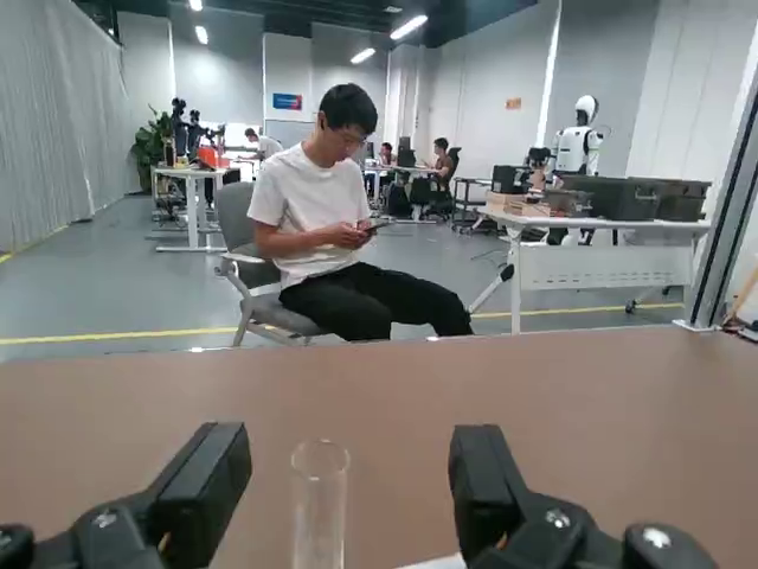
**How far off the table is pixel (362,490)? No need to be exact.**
About 0.00m

